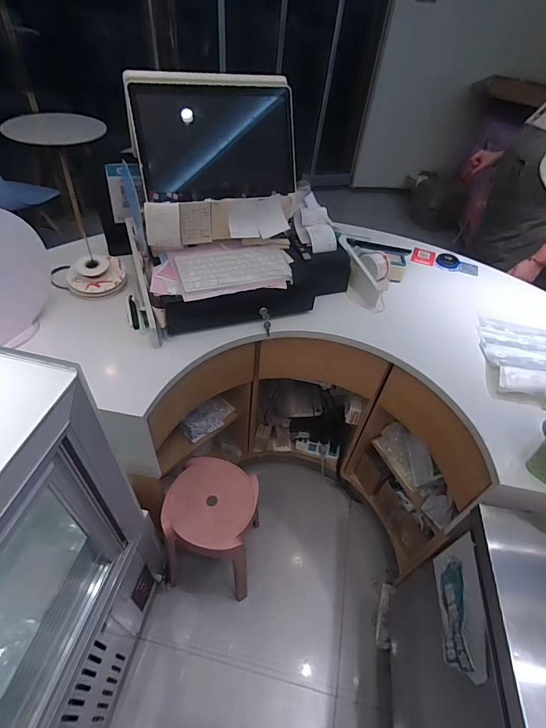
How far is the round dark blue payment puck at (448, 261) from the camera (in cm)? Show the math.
Edge pixels: (436, 258), (459, 264)
Real size: about 8.8 cm
Size in the image = sqrt((459 - 436)^2 + (264 - 258)^2) = 24 px
Focal length: about 370 px
Distance = focal length * real size / size in the image = 370 * 8.8 / 24 = 135.7 cm
